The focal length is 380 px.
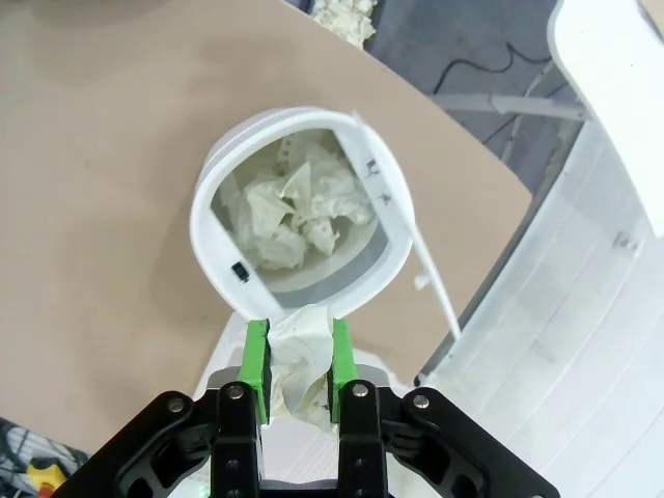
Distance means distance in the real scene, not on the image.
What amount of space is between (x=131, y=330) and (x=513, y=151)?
157.1 cm

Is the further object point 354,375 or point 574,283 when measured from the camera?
point 574,283

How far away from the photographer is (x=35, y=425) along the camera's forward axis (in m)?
0.362

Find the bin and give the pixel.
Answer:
[213, 197]

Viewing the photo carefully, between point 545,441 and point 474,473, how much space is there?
4.418 ft

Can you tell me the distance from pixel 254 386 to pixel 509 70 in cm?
162.9

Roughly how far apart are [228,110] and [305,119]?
139mm

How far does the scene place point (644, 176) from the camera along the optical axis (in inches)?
20.20

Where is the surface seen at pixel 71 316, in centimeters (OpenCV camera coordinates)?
(-27.6, 6.2, 32.9)

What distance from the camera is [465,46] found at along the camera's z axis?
1.215m

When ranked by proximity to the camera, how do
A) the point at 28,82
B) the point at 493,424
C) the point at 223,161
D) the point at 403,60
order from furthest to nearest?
the point at 493,424 > the point at 403,60 > the point at 28,82 > the point at 223,161

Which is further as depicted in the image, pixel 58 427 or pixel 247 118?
pixel 58 427

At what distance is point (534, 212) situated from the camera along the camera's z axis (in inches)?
60.76

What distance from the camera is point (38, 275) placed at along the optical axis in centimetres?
30.2

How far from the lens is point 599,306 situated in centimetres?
111.8

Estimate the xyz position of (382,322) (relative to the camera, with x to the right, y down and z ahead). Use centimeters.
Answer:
(5.9, 7.6, 44.5)

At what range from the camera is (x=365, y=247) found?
295 millimetres

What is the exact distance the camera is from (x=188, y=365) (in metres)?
0.392
